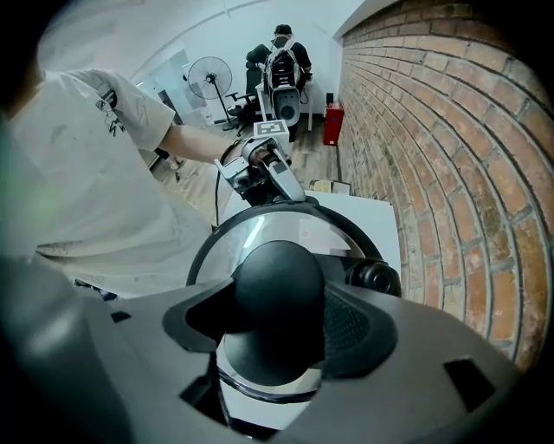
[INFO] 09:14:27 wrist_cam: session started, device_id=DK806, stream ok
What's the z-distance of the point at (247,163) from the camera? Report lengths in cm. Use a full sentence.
The z-distance from the camera to the point at (247,163) is 21.3 centimeters.
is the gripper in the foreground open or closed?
open, jaws apart
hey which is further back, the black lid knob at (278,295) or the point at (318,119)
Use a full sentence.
Between the black lid knob at (278,295) and the point at (318,119), the greater distance from the camera belongs to the point at (318,119).
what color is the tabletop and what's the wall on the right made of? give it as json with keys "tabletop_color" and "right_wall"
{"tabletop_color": "white", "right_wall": "brick"}
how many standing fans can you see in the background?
there's one standing fan.
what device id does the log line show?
the device id is DK806.
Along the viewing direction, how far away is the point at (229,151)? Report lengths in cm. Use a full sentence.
The camera's distance to the point at (229,151) comes out to 25.2 centimeters.
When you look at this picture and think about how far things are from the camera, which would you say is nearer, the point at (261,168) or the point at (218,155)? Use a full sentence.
Weighing the point at (261,168) against the point at (218,155) for camera distance, the nearer is the point at (261,168).
